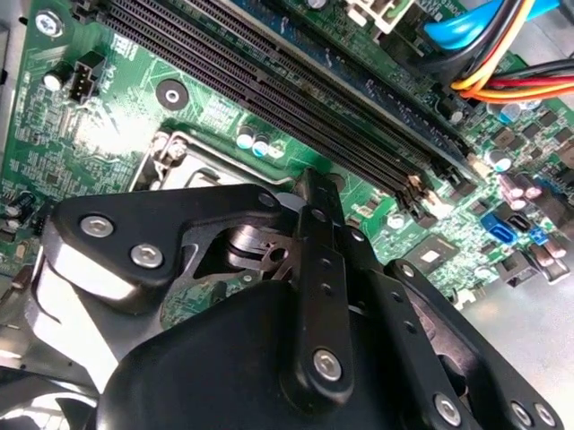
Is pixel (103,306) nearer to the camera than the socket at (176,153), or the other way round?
pixel (103,306)
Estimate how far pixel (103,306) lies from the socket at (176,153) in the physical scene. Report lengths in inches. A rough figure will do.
3
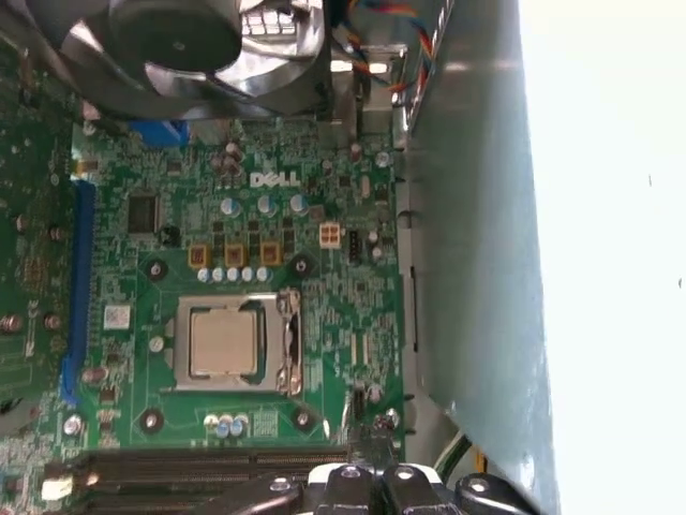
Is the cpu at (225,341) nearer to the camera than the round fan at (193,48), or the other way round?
round fan
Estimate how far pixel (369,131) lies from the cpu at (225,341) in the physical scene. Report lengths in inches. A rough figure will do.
5
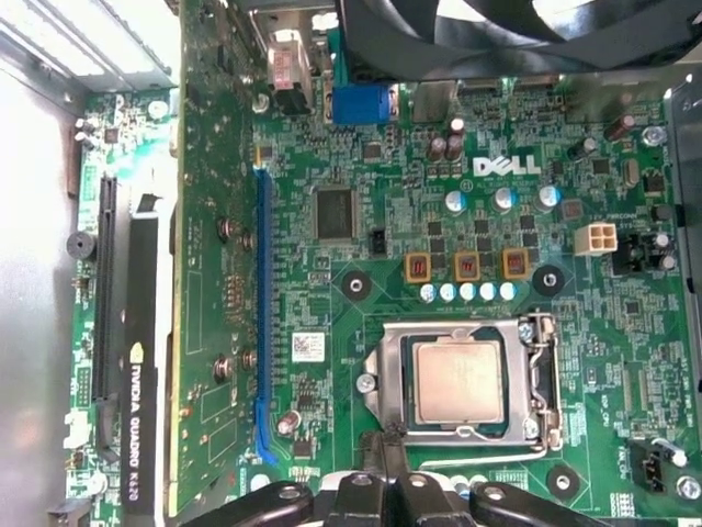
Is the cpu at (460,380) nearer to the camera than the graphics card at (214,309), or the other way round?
graphics card
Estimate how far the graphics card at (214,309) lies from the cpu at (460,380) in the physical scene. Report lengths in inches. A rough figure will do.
4
